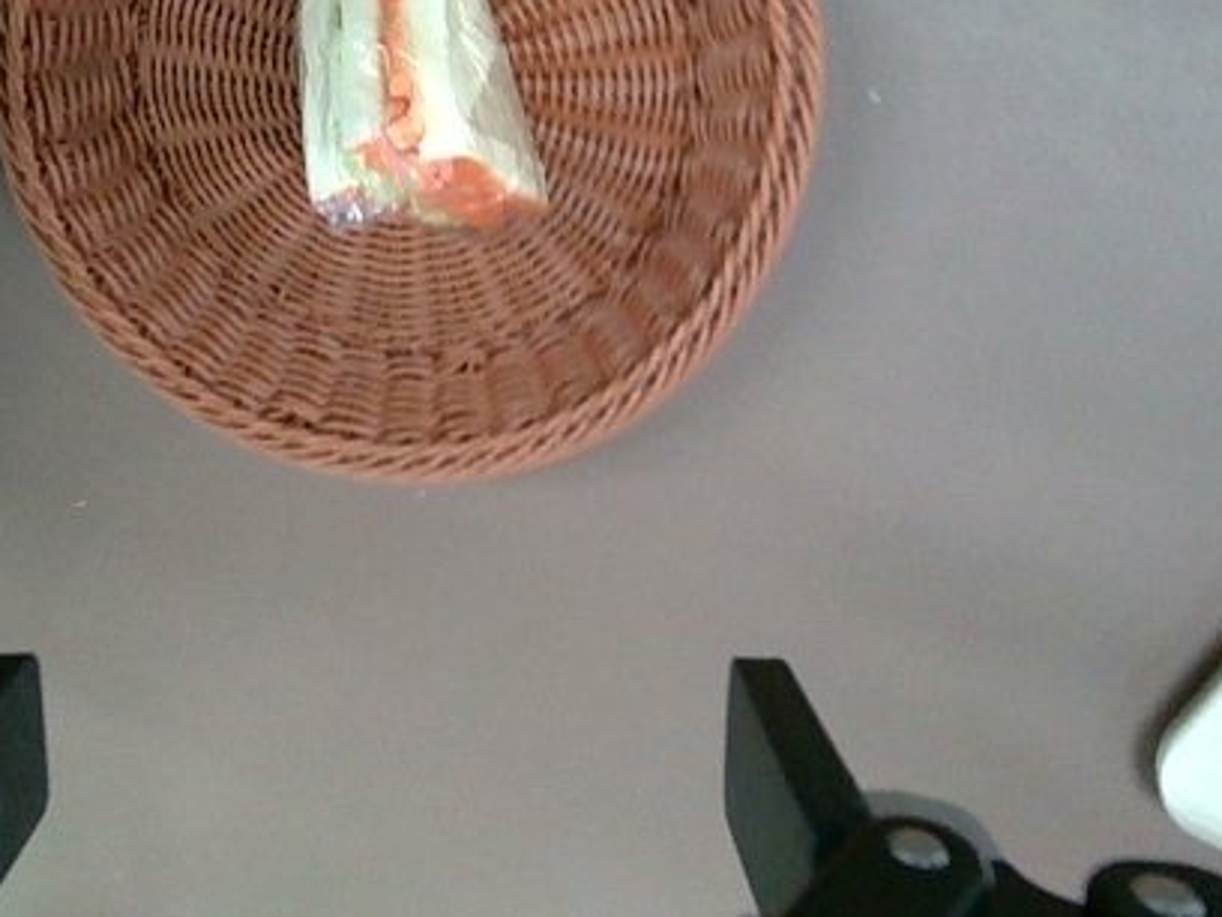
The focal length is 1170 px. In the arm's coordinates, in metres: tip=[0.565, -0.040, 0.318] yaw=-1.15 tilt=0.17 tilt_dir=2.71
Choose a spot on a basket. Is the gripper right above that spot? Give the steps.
Basket: at (714, 49)
Where the gripper would land: (542, 223)
Gap right in the picture ≈ 0.063 m
Gap up in the picture ≈ 0.067 m
Picture right, in the arm's axes = (cos(yaw), sin(yaw)) = (cos(-1.15), sin(-1.15)) = (0.408, -0.913)
Picture up, in the arm's axes = (-sin(yaw), cos(yaw)) = (0.913, 0.408)
Move = gap right × picture right + gap up × picture up = 0.063 × (0.408, -0.913) + 0.067 × (0.913, 0.408) = (0.087, -0.030) m
Target = tip + move = (0.565, -0.040) + (0.087, -0.030) = (0.652, -0.070) m
Distance to move = √(0.087² + (-0.030)²) = 0.092 m
Lined up (within 0.02 m)? 0.092 ≥ 0.02, so no
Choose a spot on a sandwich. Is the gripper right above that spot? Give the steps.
Sandwich: at (402, 31)
Where the gripper would land: (542, 223)
Gap right in the picture ≈ -0.036 m
Gap up in the picture ≈ 0.078 m
Picture right, in the arm's axes = (cos(yaw), sin(yaw)) = (cos(-1.15), sin(-1.15)) = (0.408, -0.913)
Picture up, in the arm's axes = (-sin(yaw), cos(yaw)) = (0.913, 0.408)
Move = gap right × picture right + gap up × picture up = -0.036 × (0.408, -0.913) + 0.078 × (0.913, 0.408) = (0.057, 0.065) m
Target = tip + move = (0.565, -0.040) + (0.057, 0.065) = (0.622, 0.025) m
Distance to move = √(0.057² + 0.065²) = 0.086 m
Lined up (within 0.02 m)? 0.086 ≥ 0.02, so no
